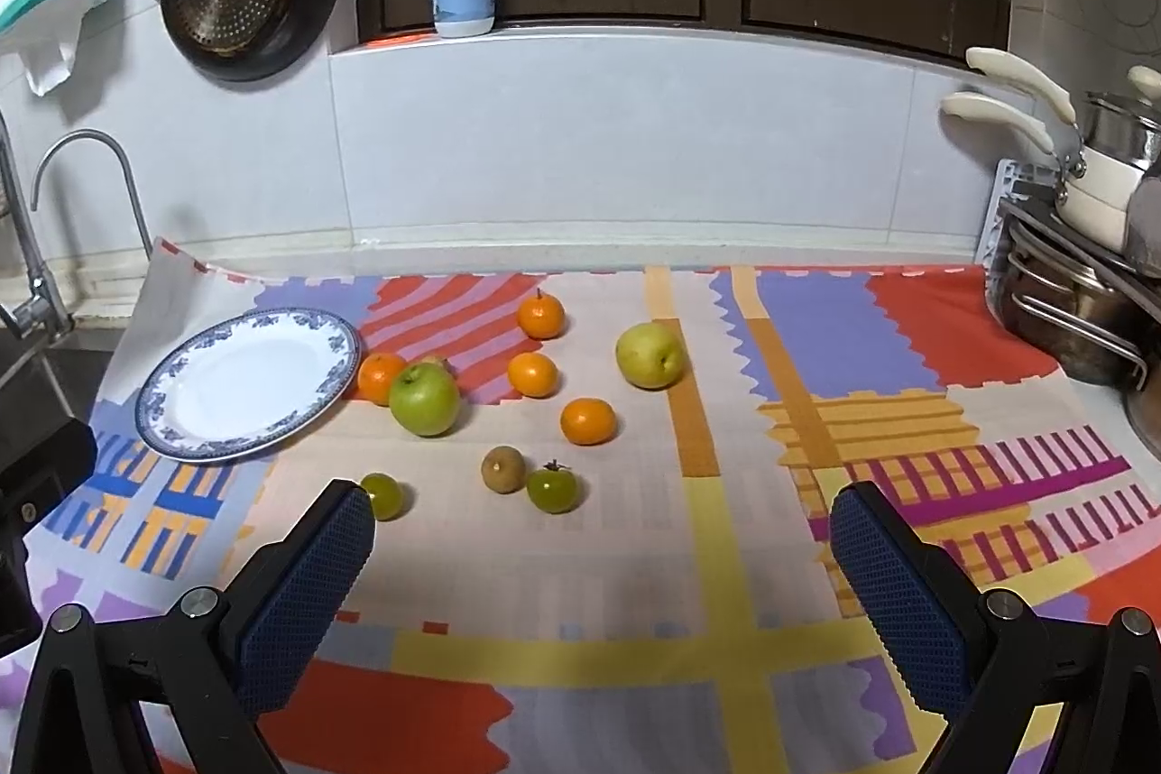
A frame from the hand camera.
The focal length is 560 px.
Q1. Planning a pinch grasp on the apple located at 650,359: how wide is it?
A1. ~4.8 centimeters.

Q2. How far does the camera sit from the plate located at 244,383?
A2. ~40.5 centimeters.

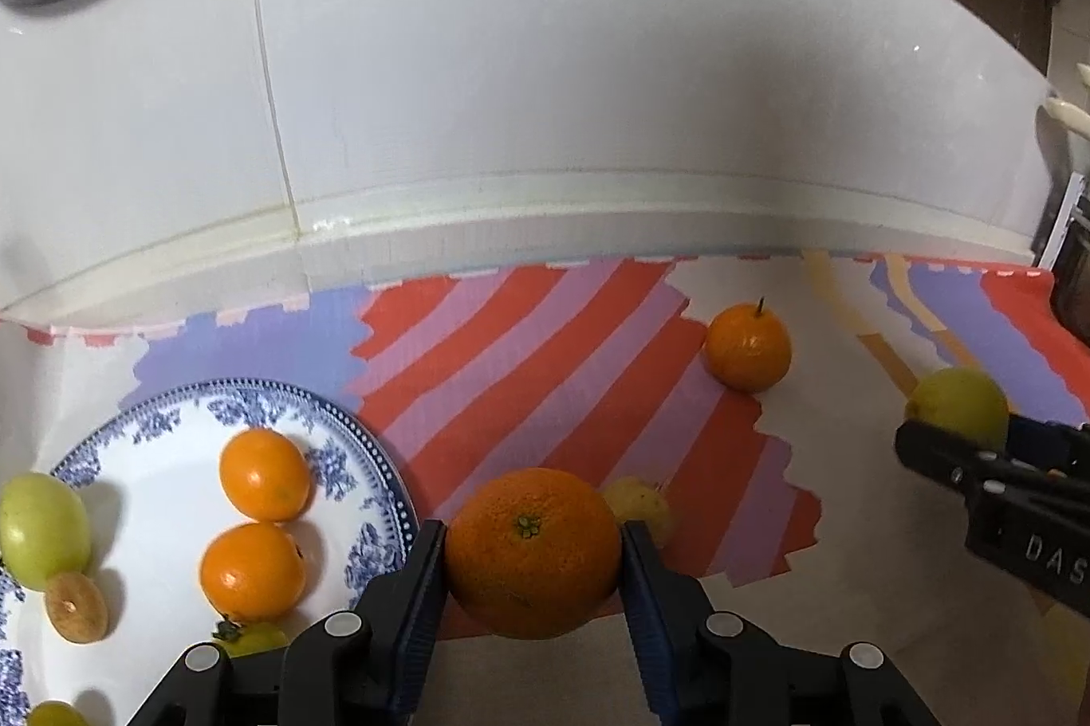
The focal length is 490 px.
Q3. Planning a pinch grasp on the orange located at 531,548: how wide is it?
A3. ~3.7 centimeters.

Q4. How far does the camera sit from the blue-patterned white plate?
A4. ~16.8 centimeters.

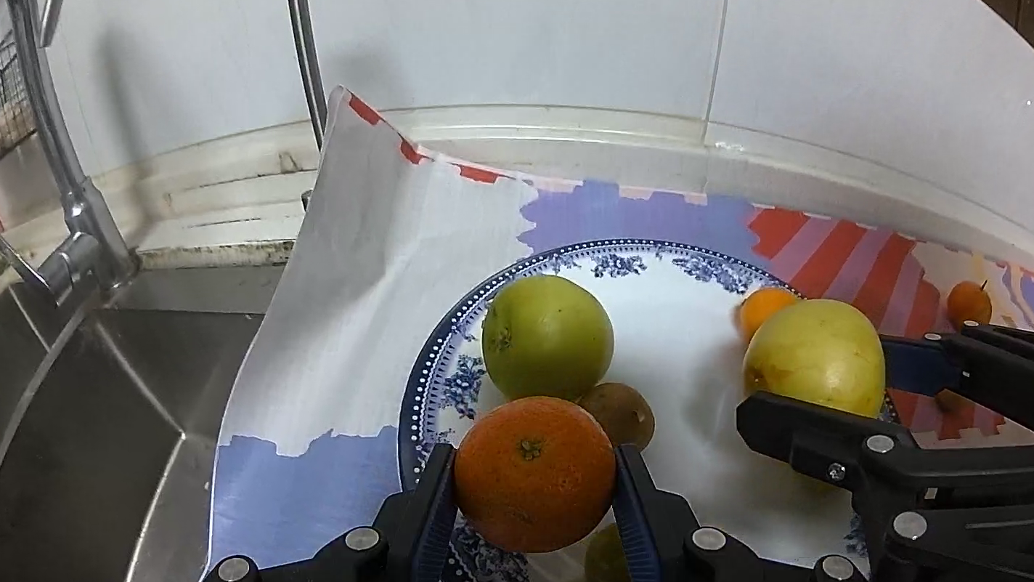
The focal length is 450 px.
Q5. How far does the camera sit from the green apple located at 820,351?
A5. ~10.6 centimeters.

